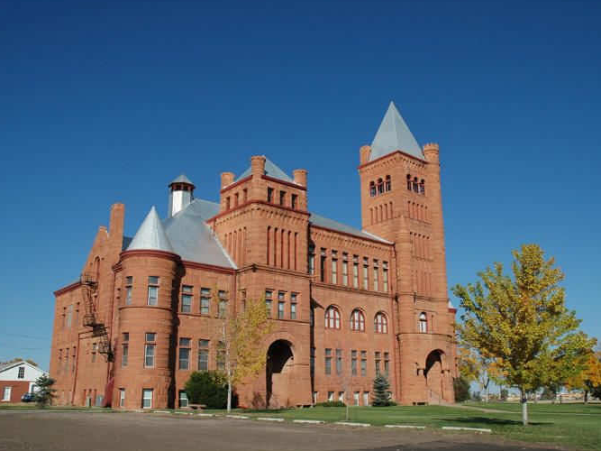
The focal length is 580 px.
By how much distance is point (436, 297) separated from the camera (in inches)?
2275

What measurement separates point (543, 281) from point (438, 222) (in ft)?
117

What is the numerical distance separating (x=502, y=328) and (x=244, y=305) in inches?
935

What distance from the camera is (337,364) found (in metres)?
49.3

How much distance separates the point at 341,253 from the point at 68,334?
25.6 meters

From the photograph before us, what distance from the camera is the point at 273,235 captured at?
4594 centimetres

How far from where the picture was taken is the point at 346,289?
51836 mm

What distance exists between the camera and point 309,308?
46541 millimetres

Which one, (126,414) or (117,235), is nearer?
(126,414)

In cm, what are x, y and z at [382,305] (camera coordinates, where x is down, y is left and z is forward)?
(759, -781, 5462)

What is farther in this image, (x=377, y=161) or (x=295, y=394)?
(x=377, y=161)

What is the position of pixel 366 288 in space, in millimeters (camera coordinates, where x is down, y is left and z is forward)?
(5902, -6201, 54086)

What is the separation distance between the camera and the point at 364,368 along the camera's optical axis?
5170 centimetres

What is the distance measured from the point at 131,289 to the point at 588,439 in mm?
30618

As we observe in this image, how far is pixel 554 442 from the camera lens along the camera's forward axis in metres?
18.3

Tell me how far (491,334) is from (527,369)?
6.55 ft

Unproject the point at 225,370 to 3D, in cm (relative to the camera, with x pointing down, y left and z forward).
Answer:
(908, 469, 3618)

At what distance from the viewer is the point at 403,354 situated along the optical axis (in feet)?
177

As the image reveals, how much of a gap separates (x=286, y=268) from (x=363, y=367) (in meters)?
12.8

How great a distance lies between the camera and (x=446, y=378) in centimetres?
5541

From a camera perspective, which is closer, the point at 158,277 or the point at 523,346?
the point at 523,346

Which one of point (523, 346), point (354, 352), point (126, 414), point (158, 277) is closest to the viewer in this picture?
point (523, 346)

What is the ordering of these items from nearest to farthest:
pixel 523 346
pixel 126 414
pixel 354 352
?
1. pixel 523 346
2. pixel 126 414
3. pixel 354 352
